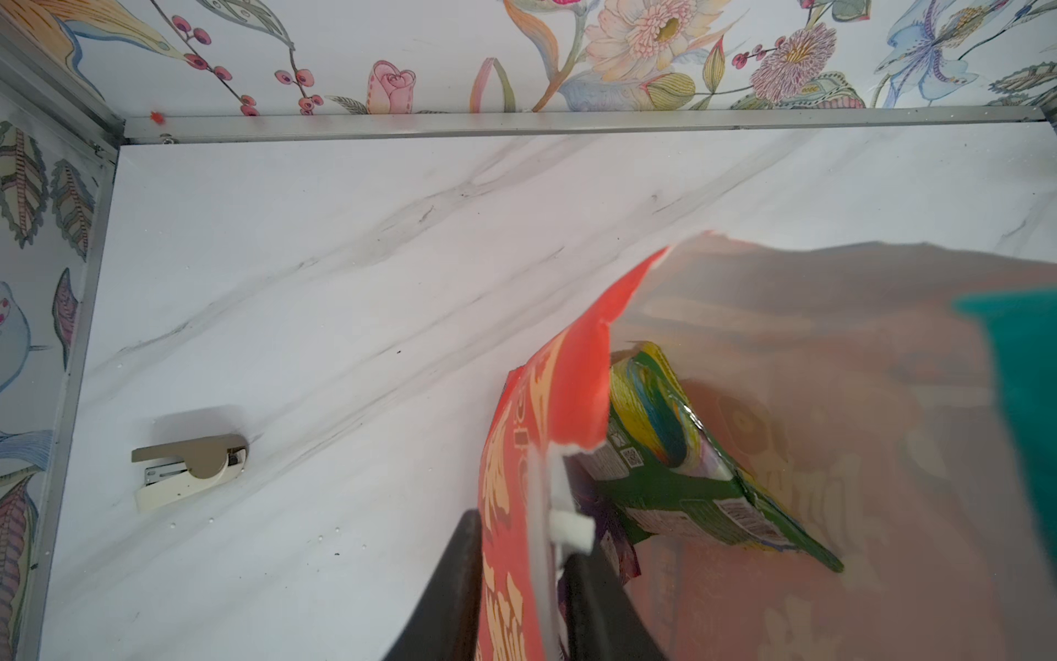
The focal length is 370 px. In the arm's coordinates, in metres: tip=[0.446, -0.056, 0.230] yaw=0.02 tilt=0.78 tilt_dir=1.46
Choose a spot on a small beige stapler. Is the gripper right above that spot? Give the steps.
Small beige stapler: pixel (214, 455)
Going straight down, the gripper lands at: (523, 532)
Error right in the picture ~ -0.193 m
Error up in the picture ~ 0.015 m
Picture right, in the arm's axes = (cos(yaw), sin(yaw)) = (cos(0.02), sin(0.02)) = (1.000, 0.020)
Picture up, in the arm's axes = (-sin(yaw), cos(yaw)) = (-0.020, 1.000)
Move = error right * picture right + error up * picture up = -0.193 * (1.000, 0.020) + 0.015 * (-0.020, 1.000) = (-0.193, 0.011) m
Target = tip + move = (0.446, -0.056) + (-0.193, 0.011) = (0.253, -0.045) m
Distance to move = sqrt((-0.193)**2 + 0.011**2) = 0.193 m
Lined up (within 0.02 m)? 0.193 >= 0.02, so no
